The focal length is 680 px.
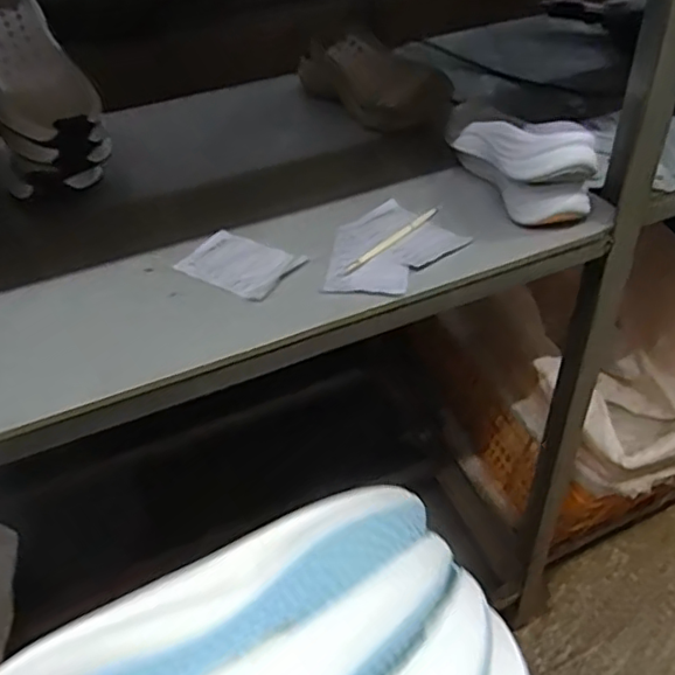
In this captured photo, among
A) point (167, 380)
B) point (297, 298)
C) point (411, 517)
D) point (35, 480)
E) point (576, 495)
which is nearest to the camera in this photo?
point (411, 517)

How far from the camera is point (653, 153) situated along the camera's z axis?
740 mm

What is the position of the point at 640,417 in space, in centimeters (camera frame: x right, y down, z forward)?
(67.3, 17.8, 151.4)

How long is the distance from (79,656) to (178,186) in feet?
2.37

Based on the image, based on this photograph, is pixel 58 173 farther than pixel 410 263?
Yes

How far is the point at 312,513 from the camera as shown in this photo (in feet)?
1.09

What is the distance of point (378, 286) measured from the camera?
689 mm

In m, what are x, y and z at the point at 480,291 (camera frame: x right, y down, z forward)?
(0.151, -0.049, 0.721)

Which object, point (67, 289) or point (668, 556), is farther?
point (668, 556)

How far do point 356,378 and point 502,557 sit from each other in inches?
18.80

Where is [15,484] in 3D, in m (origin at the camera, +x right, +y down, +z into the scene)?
(-0.660, 0.301, 1.398)

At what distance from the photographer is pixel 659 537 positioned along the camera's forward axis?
1550 mm

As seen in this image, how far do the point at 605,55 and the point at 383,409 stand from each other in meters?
0.83

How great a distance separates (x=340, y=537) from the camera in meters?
0.32

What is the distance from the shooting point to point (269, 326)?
0.66 meters

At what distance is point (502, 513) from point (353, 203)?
0.88 meters

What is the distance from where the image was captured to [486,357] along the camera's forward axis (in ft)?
4.50

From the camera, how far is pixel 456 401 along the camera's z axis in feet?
4.89

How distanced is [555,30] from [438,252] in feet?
2.57

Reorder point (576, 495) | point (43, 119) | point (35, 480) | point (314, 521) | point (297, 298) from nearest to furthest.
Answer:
point (314, 521) → point (297, 298) → point (43, 119) → point (576, 495) → point (35, 480)

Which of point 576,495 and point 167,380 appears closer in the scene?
point 167,380

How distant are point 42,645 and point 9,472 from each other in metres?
1.23

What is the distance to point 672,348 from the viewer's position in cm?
144.9
